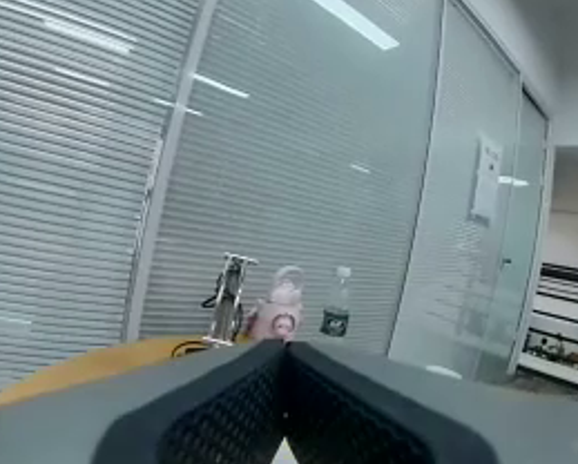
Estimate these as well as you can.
Estimate, in the real 3D scene, the distance from pixel column 451, row 257 to pixel column 427, row 353. Answer in a sentence.
Answer:
Measured point to point, pixel column 451, row 257 and pixel column 427, row 353 are 0.49 meters apart.
What is the distance between the camera and pixel column 451, row 257? Answer in a sentence.
Answer:
Relative to the camera, pixel column 451, row 257 sits at a depth of 1.58 meters.
What distance is pixel column 90, row 83 from the camera at? Answer in a sentence.
Answer:
From the lens, pixel column 90, row 83 is about 0.64 meters away.
Distance between pixel column 456, row 248 and pixel column 463, row 83 please
Answer in a sentence.
Answer:
Pixel column 456, row 248 and pixel column 463, row 83 sit about 0.83 meters from each other.
Distance of pixel column 521, row 342 from the lens? Answer in a sentence.
Answer:
The depth of pixel column 521, row 342 is 2.45 meters.
am i right that pixel column 456, row 248 is further from camera than pixel column 217, row 117
Write 1 for yes and 0 for no.
Answer:
1
how far between pixel column 521, row 342 and pixel column 217, row 117
Answer in a sentence.
Answer:
The distance of pixel column 521, row 342 from pixel column 217, row 117 is about 2.92 meters.
How far is pixel column 427, row 353 from me, looking through this camera? Answer in a sentence.
Answer:
In this image, the depth of pixel column 427, row 353 is roughly 1.59 meters.
